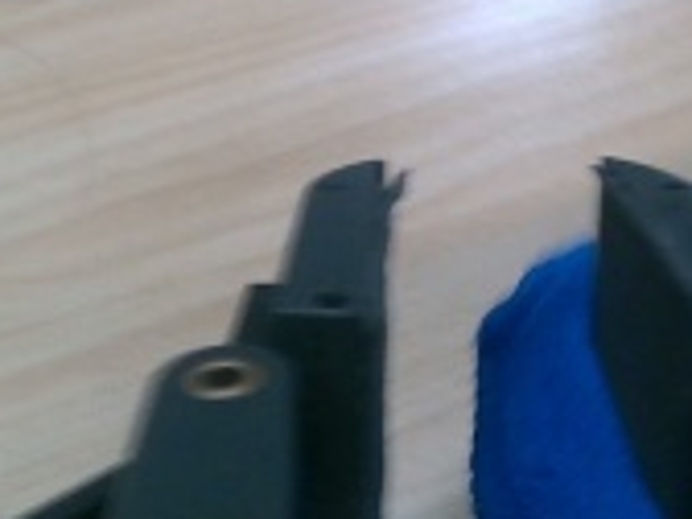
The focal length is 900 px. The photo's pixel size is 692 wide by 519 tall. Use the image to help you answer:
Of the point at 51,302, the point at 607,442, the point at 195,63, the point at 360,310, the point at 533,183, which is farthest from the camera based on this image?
the point at 195,63

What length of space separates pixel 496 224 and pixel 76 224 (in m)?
0.101

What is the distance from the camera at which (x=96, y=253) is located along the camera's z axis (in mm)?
213

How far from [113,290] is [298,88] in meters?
0.076

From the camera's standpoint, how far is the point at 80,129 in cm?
23.4

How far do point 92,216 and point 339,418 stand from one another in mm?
156

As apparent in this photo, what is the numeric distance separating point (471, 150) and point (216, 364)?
0.170 metres

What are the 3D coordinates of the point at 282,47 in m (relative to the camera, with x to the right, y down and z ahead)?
(-0.018, -0.061, 0.253)

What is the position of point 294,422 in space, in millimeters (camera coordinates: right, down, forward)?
(-4, 12, 67)

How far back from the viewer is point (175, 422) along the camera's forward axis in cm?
6.6

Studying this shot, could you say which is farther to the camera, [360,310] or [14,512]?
[14,512]

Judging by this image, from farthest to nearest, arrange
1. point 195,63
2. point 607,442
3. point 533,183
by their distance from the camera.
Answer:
point 195,63 → point 533,183 → point 607,442

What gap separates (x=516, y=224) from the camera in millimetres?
218

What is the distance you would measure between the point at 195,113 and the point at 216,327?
0.216 ft

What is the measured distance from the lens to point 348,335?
2.91 inches

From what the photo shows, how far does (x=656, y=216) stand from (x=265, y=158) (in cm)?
15.0

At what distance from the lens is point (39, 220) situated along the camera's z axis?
21.8 cm

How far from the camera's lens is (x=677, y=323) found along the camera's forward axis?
7.8 centimetres

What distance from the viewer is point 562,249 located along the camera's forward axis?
210mm

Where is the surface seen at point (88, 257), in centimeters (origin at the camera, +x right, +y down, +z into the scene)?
(-5.9, -0.1, 21.2)

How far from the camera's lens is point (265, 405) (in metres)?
0.067

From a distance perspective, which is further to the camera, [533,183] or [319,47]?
[319,47]

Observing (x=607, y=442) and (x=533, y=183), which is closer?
(x=607, y=442)
